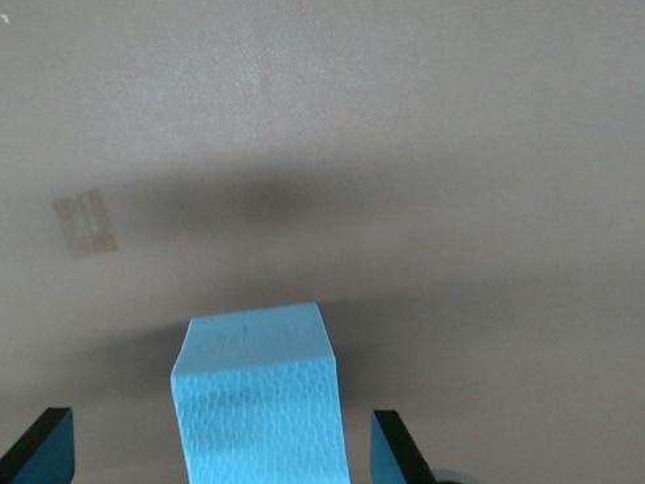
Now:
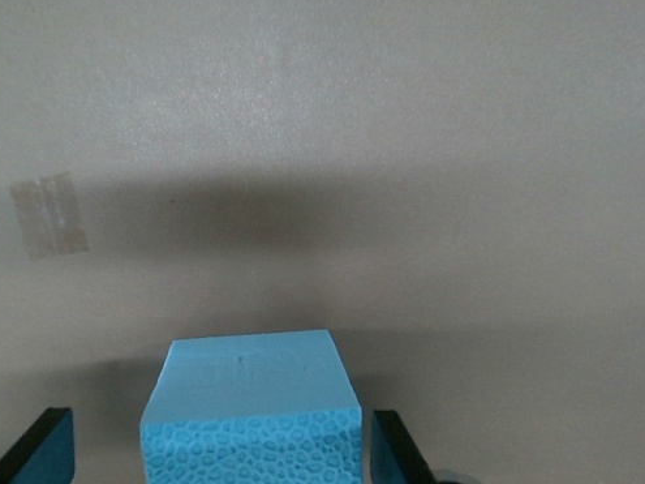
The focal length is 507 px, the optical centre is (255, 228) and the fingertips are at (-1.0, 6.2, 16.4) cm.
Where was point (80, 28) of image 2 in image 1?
[100, 72]
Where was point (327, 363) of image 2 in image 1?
[313, 327]
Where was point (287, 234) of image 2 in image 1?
[283, 219]
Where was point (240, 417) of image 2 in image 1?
[244, 368]
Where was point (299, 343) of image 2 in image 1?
[291, 314]
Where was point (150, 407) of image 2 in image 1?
[176, 367]
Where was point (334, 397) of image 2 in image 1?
[316, 351]
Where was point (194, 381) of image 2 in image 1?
[210, 346]
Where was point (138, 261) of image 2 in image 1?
[159, 255]
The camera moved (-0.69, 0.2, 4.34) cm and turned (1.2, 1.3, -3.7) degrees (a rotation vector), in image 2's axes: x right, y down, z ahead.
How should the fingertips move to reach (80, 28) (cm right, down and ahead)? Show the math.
In image 1: (100, 72)
Lens distortion: small
Without the rotation = (100, 72) rotated by (-1.2, -1.3, 3.7) degrees = (98, 72)
Parallax in y = 72 - 28 = 44 px
Pixels from centre = 72 - 228 = -156 px
Depth = (focal length * move down - pixels from centre * move ahead) / parallax = (507 * 0.2 - (-156) * 4.34) / 44 = (101.4 - (-677.04)) / 44 = 778.44 / 44 = 17.7 cm
Right of the camera = (x - centre x) * depth / focal length = (80 - 255) * 17.7 / 507 = -6.1 cm
Down from the camera = (y - centre y) * depth / focal length = (28 - 228) * 17.7 / 507 = -7.0 cm
Offset = (right, down, depth) - fingertips = (-6.1, -7.0, 17.7) - (-1.0, 6.2, 16.4) = (-5.1, -13.2, 1.3) cm
Between the fingers? no
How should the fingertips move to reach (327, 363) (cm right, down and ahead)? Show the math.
In image 1: (313, 327)
Lens distortion: small
Without the rotation = (313, 327) rotated by (-1.2, -1.3, 3.7) degrees = (295, 341)
Parallax in x = 295 - 327 = -32 px
Pixels from centre = 295 - 255 = 40 px
Depth = (focal length * move right - pixels from centre * move ahead) / parallax = (507 * (-0.69) - 40 * 4.34) / (-32) = (-349.83 - 173.6) / (-32) = -523.43 / (-32) = 16.4 cm
Right of the camera = (x - centre x) * depth / focal length = (327 - 255) * 16.4 / 507 = 2.3 cm
Down from the camera = (y - centre y) * depth / focal length = (363 - 228) * 16.4 / 507 = 4.4 cm
Offset = (right, down, depth) - fingertips = (2.3, 4.4, 16.4) - (-1.0, 6.2, 16.4) = (3.3, -1.8, 0.0) cm
Between the fingers? maybe
